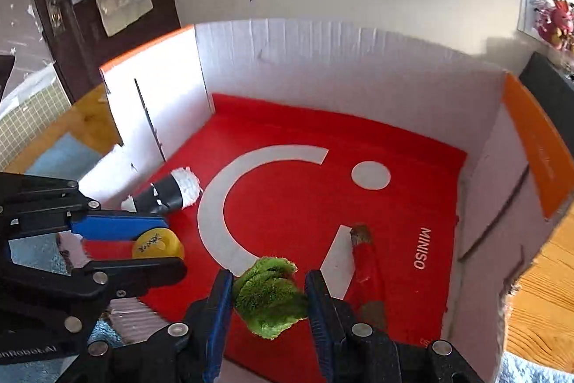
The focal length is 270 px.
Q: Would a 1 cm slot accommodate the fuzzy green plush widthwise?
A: No
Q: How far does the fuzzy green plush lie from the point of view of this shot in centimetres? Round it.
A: 11 cm
